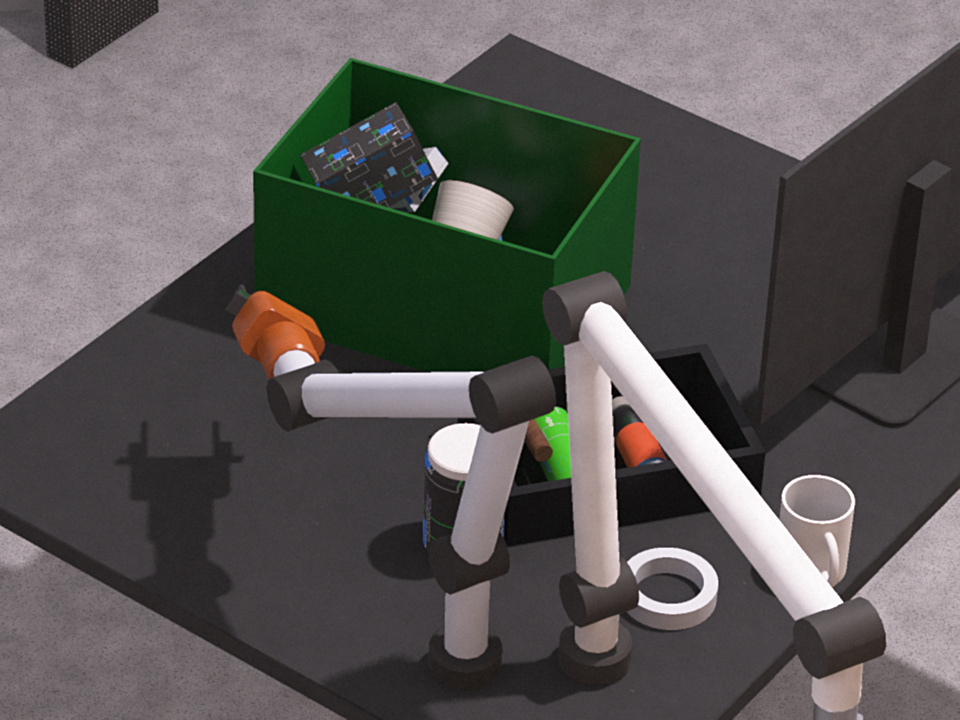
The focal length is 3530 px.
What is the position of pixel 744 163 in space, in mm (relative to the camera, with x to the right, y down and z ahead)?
(337, -251, 4507)

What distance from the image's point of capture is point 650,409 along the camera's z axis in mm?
3442

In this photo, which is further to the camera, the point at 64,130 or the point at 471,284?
the point at 64,130

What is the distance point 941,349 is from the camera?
4209 millimetres

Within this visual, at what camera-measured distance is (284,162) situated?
416.2cm

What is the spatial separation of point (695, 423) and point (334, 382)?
441mm

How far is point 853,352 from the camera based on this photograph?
419.9 centimetres

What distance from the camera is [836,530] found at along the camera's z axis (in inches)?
151.21

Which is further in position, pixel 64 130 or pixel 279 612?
pixel 64 130

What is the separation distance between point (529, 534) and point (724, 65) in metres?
2.237

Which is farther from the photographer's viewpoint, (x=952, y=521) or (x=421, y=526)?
(x=952, y=521)

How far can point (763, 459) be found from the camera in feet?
12.989

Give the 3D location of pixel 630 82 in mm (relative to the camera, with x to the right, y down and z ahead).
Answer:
(255, -469, 5975)

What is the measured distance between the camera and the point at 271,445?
405.2cm

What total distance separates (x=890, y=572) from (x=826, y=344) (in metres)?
1.072

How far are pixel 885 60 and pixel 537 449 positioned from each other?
89.27 inches

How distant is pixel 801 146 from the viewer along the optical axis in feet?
19.177
